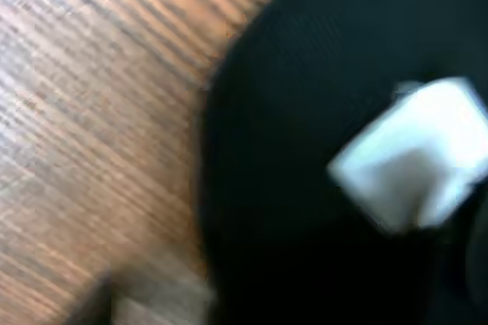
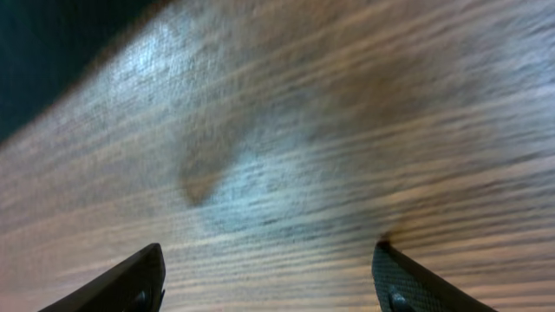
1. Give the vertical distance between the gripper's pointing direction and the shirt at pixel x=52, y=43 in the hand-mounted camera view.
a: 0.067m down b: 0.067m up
b
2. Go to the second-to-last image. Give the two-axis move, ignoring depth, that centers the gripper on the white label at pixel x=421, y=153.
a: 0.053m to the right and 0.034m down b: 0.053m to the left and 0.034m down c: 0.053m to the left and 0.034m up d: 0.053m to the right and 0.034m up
d
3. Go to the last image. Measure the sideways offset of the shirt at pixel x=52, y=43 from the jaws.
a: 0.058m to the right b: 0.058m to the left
b
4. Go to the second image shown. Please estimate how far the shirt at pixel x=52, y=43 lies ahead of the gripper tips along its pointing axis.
0.006m
